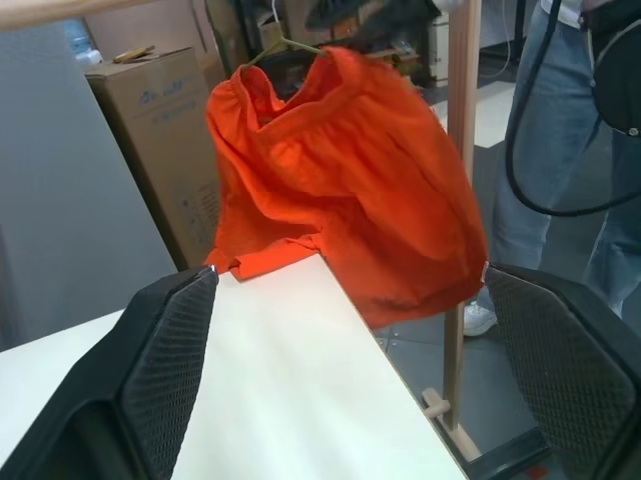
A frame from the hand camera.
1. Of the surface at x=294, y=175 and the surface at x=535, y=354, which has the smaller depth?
surface at x=535, y=354
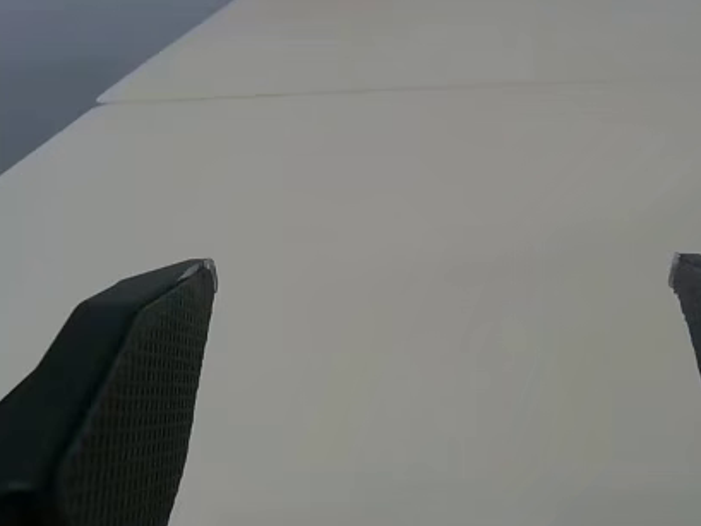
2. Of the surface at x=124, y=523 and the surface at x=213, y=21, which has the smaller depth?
surface at x=124, y=523
